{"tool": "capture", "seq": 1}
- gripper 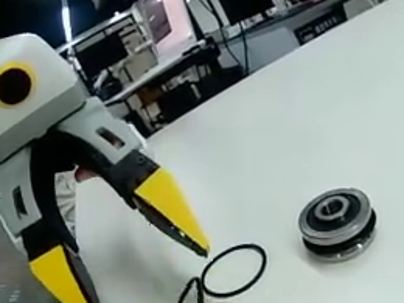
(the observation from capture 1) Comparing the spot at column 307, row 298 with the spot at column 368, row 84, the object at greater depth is the spot at column 368, row 84.
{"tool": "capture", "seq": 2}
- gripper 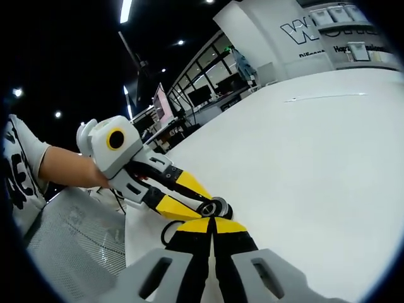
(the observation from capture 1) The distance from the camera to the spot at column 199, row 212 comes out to 28.5 centimeters.
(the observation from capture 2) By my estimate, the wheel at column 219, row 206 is 13.7 centimeters from the camera.
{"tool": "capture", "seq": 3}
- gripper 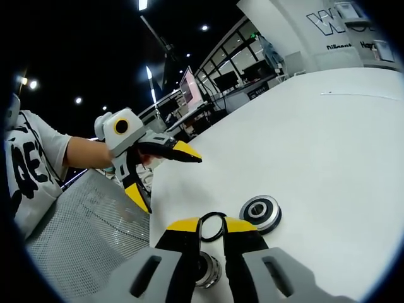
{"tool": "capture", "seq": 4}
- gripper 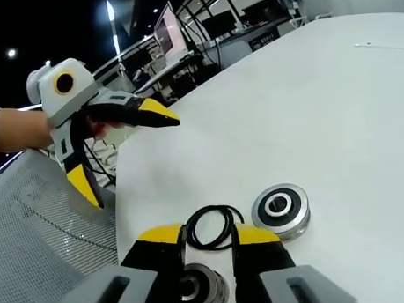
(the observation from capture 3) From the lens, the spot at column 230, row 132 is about 42.3 centimeters away.
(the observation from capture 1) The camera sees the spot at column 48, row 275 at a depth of 13.8 centimeters.
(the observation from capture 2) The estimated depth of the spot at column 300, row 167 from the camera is 13.6 centimeters.
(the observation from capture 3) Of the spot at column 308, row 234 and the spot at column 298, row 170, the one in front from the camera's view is the spot at column 308, row 234.
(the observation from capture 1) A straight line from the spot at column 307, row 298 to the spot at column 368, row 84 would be 29.5 centimeters long.
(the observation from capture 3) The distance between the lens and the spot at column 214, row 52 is 266.7 centimeters.
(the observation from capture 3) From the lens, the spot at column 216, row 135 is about 48.1 centimeters away.
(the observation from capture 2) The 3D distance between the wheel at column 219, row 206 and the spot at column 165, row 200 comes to 5.9 centimeters.
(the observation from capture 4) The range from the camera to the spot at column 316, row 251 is 9.1 centimeters.
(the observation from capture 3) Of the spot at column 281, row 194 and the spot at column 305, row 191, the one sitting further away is the spot at column 281, row 194.
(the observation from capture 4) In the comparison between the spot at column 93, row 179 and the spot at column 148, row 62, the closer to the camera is the spot at column 93, row 179.
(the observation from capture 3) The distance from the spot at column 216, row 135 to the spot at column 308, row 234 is 43.2 centimeters.
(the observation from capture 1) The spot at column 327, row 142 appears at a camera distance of 28.3 centimeters.
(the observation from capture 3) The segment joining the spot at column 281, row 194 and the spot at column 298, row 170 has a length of 4.3 centimeters.
